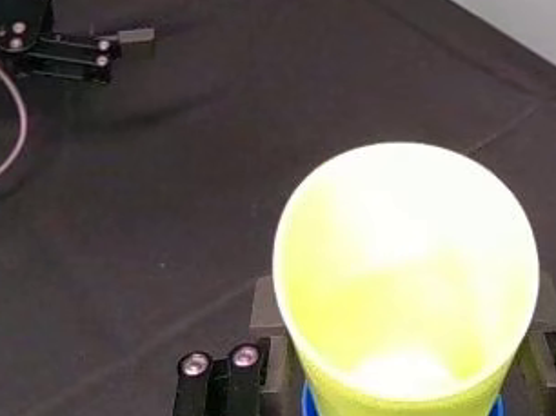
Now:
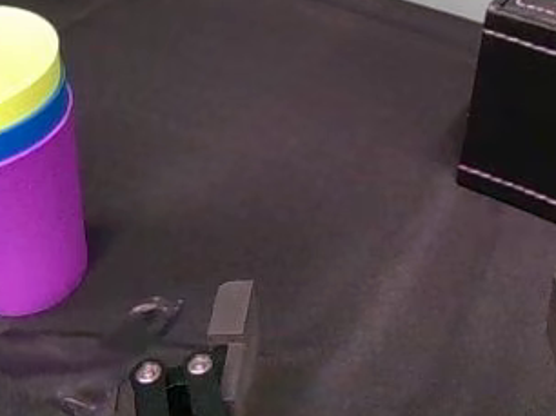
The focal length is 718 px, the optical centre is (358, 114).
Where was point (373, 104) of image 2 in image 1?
out of view
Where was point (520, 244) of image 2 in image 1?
out of view
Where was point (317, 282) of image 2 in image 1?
out of view
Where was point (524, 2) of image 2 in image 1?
out of view
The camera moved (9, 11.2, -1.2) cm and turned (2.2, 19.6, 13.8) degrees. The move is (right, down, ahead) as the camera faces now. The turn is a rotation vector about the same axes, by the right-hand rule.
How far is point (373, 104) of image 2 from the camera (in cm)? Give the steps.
Match in image 1: out of view, so can't triangulate
Estimated depth ≈ 38.7 cm
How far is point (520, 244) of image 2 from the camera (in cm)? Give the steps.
Match in image 1: out of view, so can't triangulate
Estimated depth ≈ 31.3 cm
